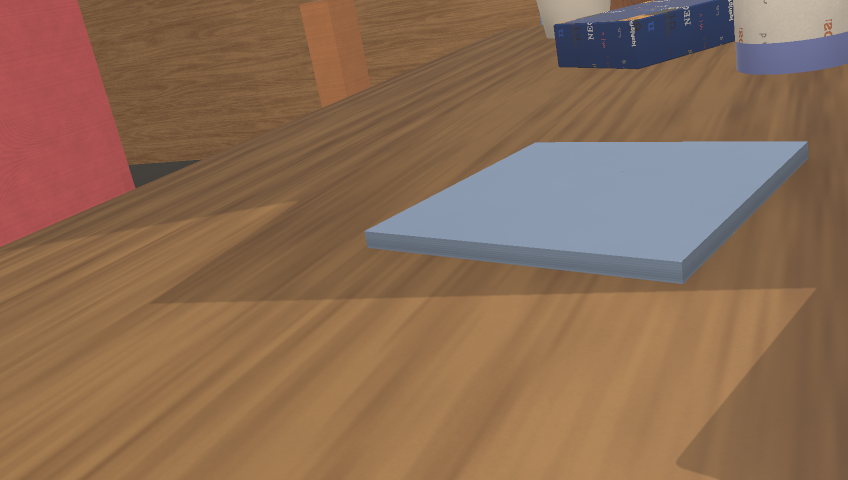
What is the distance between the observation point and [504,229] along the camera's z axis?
0.731ft

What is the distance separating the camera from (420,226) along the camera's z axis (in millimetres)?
239

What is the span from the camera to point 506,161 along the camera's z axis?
0.967 ft

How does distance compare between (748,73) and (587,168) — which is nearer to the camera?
(587,168)

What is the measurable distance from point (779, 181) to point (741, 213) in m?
0.03

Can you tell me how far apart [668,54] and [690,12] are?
0.03 metres

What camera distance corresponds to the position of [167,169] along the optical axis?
4.99 meters

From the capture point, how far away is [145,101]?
512.9cm

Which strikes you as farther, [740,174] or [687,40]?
[687,40]

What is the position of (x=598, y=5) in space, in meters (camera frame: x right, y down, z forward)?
(0.148, -0.199, 0.672)

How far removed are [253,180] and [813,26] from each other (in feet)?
0.89

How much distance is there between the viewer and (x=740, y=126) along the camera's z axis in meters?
0.30

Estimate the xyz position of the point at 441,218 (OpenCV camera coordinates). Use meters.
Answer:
(0.005, -0.007, 0.243)

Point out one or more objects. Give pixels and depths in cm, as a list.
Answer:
- tile (599, 206): 22.7 cm

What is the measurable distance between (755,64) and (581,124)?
104 millimetres

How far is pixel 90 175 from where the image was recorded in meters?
3.07

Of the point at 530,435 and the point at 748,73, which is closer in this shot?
the point at 530,435

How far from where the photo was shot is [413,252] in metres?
0.23
